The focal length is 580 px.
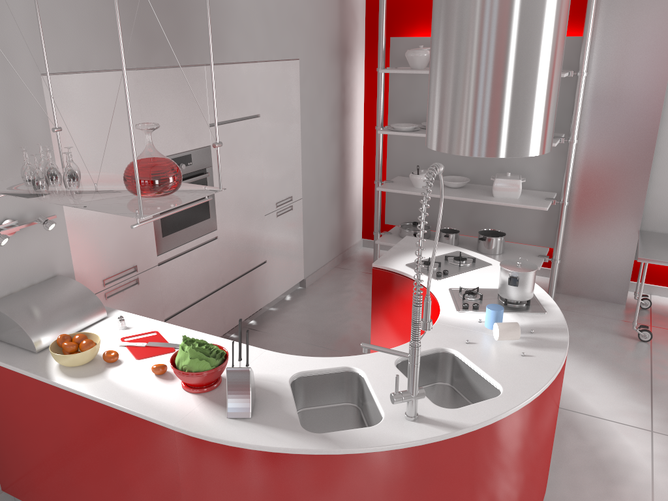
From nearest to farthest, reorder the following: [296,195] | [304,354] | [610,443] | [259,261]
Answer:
[610,443] < [304,354] < [259,261] < [296,195]

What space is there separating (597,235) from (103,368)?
13.6 feet

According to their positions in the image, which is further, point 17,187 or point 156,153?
point 17,187

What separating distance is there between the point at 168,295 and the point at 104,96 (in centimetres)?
131

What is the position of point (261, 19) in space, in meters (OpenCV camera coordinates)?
(-0.52, -1.67, 4.17)

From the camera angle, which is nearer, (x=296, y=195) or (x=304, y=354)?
(x=304, y=354)

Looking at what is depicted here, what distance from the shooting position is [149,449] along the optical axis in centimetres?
219

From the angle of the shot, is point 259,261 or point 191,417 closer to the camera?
point 191,417

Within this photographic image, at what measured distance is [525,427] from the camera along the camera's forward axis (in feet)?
7.46

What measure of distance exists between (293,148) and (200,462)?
10.5 ft

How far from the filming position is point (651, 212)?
4.79m

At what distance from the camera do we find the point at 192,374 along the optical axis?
220 cm

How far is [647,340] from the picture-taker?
4416 millimetres

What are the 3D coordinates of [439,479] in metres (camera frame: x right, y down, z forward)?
(0.38, 0.83, 2.09)

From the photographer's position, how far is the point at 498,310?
8.80 feet

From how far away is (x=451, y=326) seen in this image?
279cm

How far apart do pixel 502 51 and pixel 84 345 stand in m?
2.23

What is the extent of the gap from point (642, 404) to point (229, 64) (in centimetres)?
349

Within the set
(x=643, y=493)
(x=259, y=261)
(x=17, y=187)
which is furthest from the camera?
(x=259, y=261)

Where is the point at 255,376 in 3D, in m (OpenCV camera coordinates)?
(-0.32, 0.52, 2.38)

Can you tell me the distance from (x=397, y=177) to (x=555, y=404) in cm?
342

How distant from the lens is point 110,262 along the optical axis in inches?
128

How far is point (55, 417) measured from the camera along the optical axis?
2.43m
